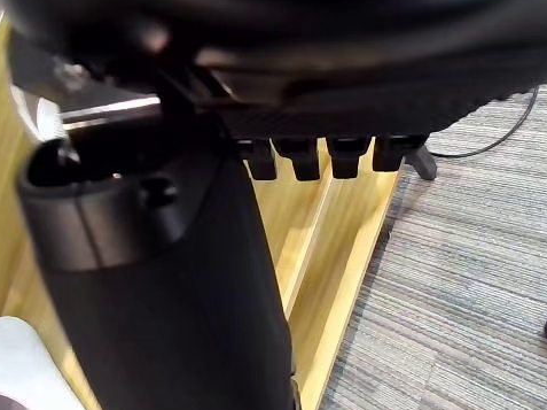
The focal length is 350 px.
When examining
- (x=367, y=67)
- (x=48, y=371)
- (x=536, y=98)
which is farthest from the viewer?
(x=536, y=98)

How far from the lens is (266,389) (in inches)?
2.51

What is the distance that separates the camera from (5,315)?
1.135ft

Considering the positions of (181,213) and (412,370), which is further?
(412,370)

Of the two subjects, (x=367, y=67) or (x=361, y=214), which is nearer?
(x=367, y=67)

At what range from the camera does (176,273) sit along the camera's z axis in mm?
51

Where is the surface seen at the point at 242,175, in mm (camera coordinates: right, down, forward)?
(-6, -5, 66)

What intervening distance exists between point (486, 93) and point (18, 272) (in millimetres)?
408

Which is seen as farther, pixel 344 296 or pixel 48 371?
pixel 344 296

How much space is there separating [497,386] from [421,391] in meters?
0.107

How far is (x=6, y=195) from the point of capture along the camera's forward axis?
13.27 inches

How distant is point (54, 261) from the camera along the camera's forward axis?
4.9 cm

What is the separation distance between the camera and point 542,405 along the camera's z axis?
41.2cm

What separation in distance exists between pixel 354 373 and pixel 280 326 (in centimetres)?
57.4

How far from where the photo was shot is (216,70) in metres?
0.050

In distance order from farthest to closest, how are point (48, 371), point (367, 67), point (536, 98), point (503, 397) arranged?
point (536, 98)
point (503, 397)
point (48, 371)
point (367, 67)

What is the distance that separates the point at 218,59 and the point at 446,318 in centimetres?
56.7

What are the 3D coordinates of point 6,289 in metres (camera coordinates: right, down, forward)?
(-0.252, 0.081, 0.350)

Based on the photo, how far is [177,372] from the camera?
54 mm

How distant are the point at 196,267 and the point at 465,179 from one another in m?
0.586

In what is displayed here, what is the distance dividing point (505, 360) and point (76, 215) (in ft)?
1.897

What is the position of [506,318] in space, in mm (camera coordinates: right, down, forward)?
(335, 163, 460)

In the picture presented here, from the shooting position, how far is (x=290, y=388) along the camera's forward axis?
0.244 feet
